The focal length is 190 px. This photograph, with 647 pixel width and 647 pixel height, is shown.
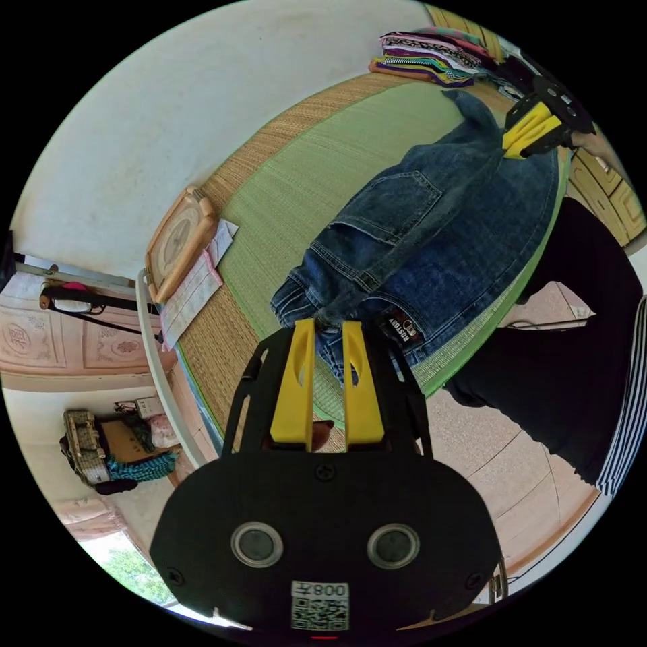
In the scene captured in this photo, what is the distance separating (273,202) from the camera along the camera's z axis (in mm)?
514

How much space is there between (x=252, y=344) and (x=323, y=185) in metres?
0.507

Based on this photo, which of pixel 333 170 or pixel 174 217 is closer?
pixel 333 170

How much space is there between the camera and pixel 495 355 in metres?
0.312

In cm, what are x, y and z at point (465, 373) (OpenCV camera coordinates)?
(32.9, 10.5, 37.5)

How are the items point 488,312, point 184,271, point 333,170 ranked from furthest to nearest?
point 184,271
point 333,170
point 488,312

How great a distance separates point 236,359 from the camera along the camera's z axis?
1.680 ft

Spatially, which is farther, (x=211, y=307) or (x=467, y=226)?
(x=211, y=307)

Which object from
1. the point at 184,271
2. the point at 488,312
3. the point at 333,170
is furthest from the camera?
the point at 184,271

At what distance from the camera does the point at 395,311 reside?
37.6 centimetres

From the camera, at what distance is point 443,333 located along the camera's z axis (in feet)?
1.114

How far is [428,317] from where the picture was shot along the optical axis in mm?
346

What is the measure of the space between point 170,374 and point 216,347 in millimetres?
1915

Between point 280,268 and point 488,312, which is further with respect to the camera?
point 280,268

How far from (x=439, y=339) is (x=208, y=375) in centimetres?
66.5

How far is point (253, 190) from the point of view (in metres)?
0.548

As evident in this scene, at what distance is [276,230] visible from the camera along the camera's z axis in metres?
0.499

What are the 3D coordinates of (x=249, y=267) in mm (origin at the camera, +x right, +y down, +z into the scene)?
(-232, -185, 518)

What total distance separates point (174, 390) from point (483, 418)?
109.94 inches

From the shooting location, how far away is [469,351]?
1.054 ft

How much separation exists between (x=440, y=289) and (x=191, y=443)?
0.799 metres

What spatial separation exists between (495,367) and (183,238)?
111.1cm

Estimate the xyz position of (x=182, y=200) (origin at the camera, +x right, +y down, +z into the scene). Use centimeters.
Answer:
(-69.5, -61.8, 61.7)
